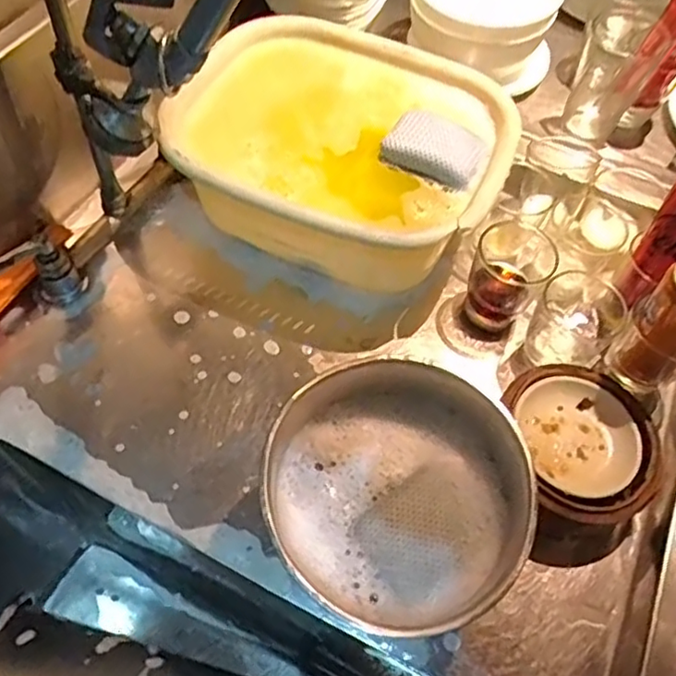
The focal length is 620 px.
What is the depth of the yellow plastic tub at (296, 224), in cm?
68.3
